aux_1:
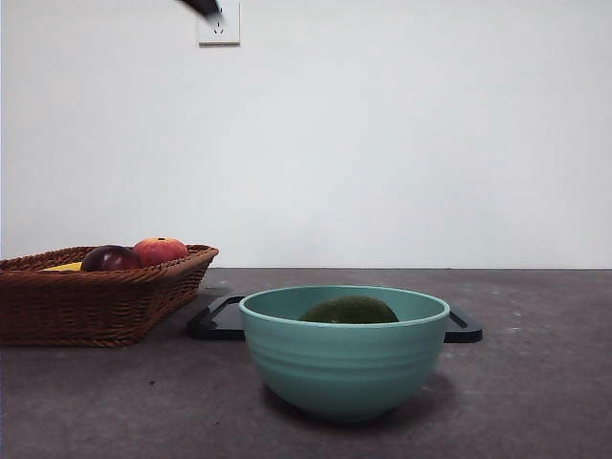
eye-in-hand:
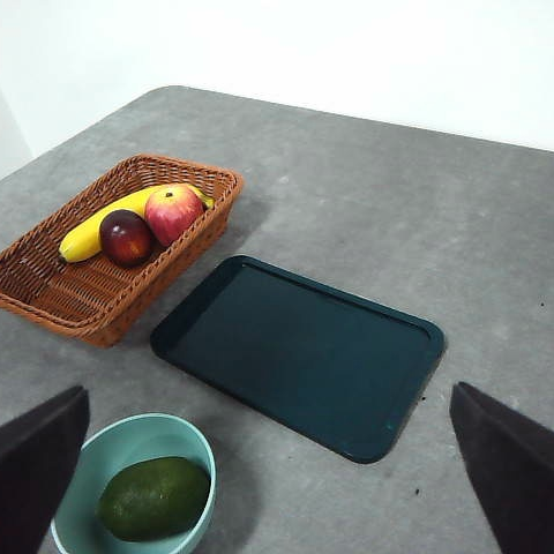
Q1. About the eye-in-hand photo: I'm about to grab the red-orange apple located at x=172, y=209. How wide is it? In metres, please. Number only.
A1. 0.066

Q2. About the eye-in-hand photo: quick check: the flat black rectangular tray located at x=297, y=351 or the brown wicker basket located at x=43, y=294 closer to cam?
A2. flat black rectangular tray

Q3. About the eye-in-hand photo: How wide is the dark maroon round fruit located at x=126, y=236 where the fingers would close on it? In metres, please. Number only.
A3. 0.065

